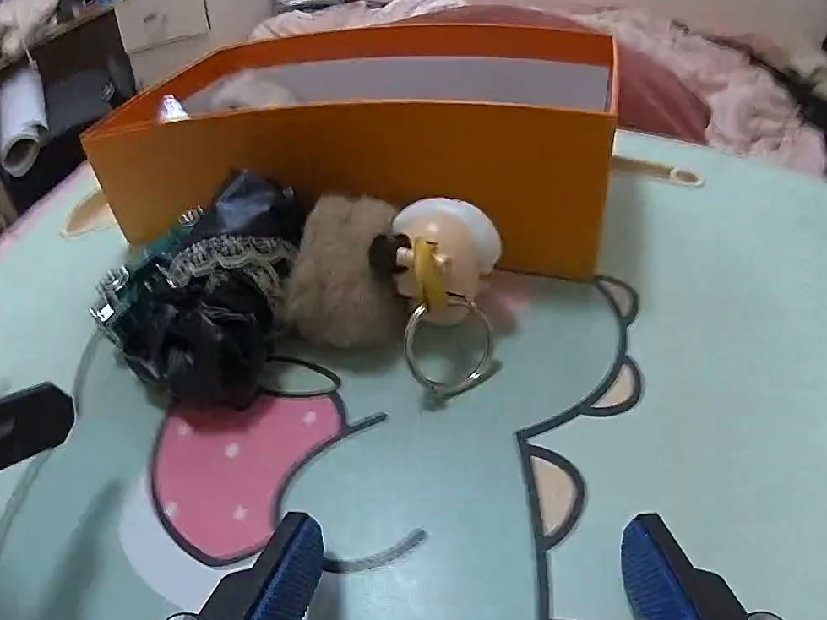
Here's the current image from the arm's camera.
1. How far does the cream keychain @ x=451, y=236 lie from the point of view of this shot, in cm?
15.5 centimetres.
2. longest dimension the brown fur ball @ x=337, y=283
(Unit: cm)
around 5.3 centimetres
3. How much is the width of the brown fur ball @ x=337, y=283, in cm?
I'd say 3.4 centimetres.
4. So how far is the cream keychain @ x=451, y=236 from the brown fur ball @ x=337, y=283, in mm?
Around 39 millimetres, point to point.
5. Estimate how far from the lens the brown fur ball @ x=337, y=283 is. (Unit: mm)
160 millimetres from the camera.
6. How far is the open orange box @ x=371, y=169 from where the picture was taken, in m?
That's 0.178 metres.
